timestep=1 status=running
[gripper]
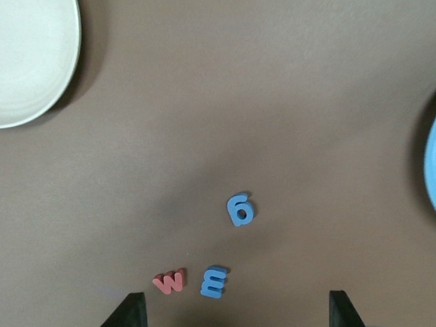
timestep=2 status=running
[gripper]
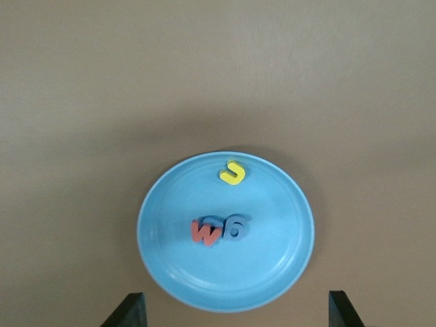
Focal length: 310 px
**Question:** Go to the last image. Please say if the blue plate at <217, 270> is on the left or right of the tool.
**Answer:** Left

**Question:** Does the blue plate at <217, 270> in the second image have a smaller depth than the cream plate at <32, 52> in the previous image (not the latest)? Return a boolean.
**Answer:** False

